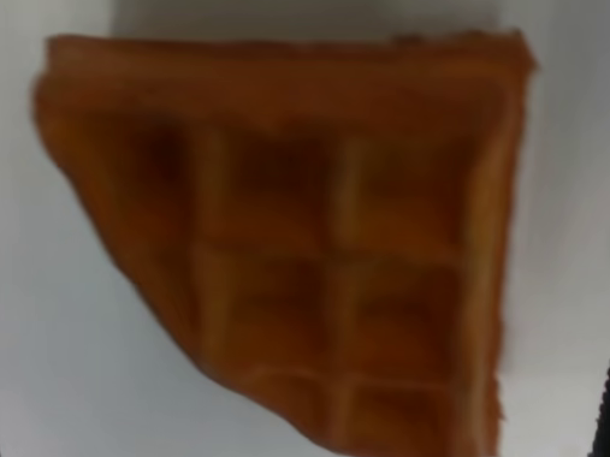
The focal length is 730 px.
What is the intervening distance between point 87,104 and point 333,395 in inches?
2.56

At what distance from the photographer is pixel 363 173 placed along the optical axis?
11.9cm

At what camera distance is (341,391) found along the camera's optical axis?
131 millimetres

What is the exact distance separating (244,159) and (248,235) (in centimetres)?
1.3

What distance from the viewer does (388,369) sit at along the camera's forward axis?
129mm

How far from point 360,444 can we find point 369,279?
0.104ft

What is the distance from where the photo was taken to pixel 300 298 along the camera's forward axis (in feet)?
0.428

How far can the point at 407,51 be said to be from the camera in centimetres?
11.7

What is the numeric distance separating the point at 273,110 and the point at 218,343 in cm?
4.3

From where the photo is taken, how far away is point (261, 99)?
0.114 metres

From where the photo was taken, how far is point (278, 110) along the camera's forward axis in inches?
4.46

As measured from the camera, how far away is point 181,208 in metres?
0.123

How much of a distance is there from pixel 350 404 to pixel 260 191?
4.2 centimetres

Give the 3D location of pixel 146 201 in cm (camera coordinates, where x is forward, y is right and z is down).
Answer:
(12.3, -2.7, -0.5)

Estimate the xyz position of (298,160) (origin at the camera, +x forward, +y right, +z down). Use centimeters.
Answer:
(12.1, -0.1, -1.1)

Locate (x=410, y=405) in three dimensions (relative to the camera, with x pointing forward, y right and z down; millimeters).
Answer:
(135, 19, 32)

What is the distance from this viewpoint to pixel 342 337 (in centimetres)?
12.9
